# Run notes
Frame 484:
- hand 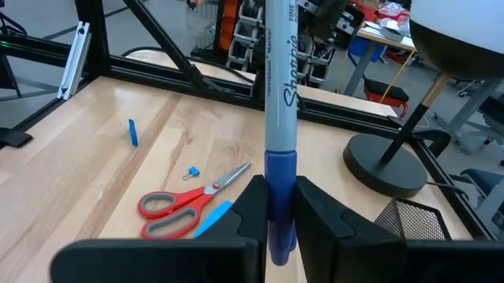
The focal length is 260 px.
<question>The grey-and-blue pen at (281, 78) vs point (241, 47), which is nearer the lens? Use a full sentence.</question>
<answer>Measured from the camera, the closer of the grey-and-blue pen at (281, 78) and point (241, 47) is the grey-and-blue pen at (281, 78).</answer>
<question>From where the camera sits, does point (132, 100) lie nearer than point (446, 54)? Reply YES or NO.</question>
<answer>NO</answer>
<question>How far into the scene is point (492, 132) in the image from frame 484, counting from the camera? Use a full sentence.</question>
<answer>Along the camera's viewing axis, point (492, 132) in the image from frame 484 is 2.404 m out.</answer>
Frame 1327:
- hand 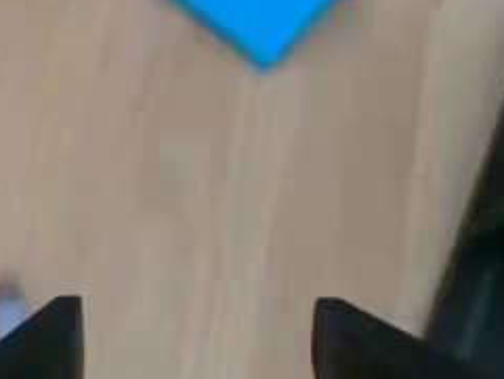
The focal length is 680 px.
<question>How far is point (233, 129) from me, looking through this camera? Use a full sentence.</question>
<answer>The camera is separated from point (233, 129) by 0.253 m.</answer>
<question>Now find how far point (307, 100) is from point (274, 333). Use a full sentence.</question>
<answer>The actual distance between point (274, 333) and point (307, 100) is close to 0.091 m.</answer>
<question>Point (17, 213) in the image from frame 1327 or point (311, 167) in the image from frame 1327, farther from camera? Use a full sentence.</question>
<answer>Of point (17, 213) in the image from frame 1327 and point (311, 167) in the image from frame 1327, the more remote from the camera is point (311, 167) in the image from frame 1327.</answer>
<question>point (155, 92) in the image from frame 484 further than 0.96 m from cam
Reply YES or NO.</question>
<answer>NO</answer>
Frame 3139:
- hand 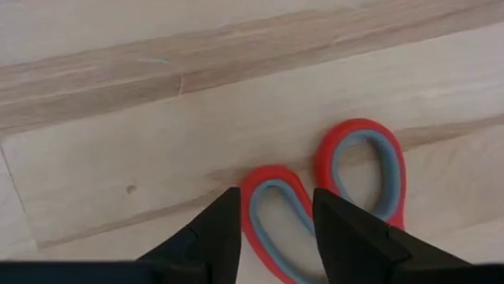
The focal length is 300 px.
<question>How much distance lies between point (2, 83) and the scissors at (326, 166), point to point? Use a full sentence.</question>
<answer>Point (2, 83) and the scissors at (326, 166) are 0.134 m apart.</answer>
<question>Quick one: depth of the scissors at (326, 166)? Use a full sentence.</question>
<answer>The scissors at (326, 166) lie at roughly 0.133 m from the camera.</answer>
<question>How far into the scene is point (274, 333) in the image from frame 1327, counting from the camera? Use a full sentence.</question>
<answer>The distance between the camera and point (274, 333) in the image from frame 1327 comes out to 0.228 m.</answer>
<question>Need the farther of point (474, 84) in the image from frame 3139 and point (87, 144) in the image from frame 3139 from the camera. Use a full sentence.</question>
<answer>Between point (474, 84) in the image from frame 3139 and point (87, 144) in the image from frame 3139, the object deeper in the scene is point (474, 84) in the image from frame 3139.</answer>
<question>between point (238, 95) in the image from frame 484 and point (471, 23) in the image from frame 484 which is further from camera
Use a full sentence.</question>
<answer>When point (238, 95) in the image from frame 484 and point (471, 23) in the image from frame 484 are compared by camera distance, the farther is point (238, 95) in the image from frame 484.</answer>
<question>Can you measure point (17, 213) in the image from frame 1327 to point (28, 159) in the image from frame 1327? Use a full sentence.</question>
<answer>The Euclidean distance from point (17, 213) in the image from frame 1327 to point (28, 159) in the image from frame 1327 measures 0.020 m.</answer>
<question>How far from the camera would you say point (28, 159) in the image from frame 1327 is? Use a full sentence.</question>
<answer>Point (28, 159) in the image from frame 1327 appears at a camera distance of 0.225 m.</answer>
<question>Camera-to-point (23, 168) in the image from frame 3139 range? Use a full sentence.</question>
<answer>Point (23, 168) in the image from frame 3139 is at a depth of 0.116 m.</answer>
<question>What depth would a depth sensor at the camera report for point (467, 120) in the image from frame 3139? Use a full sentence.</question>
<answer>The range from the camera to point (467, 120) in the image from frame 3139 is 0.145 m.</answer>
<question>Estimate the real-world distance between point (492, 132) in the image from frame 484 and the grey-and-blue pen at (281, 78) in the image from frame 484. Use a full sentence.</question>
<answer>From point (492, 132) in the image from frame 484 to the grey-and-blue pen at (281, 78) in the image from frame 484 it is 3.238 m.</answer>
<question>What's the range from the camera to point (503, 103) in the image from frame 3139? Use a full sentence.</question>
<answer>Measured from the camera, point (503, 103) in the image from frame 3139 is 0.148 m away.</answer>
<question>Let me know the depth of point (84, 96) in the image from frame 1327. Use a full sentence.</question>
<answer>Along the camera's viewing axis, point (84, 96) in the image from frame 1327 is 0.241 m out.</answer>
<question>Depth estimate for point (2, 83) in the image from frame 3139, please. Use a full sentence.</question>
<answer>The distance between the lens and point (2, 83) in the image from frame 3139 is 0.112 m.</answer>
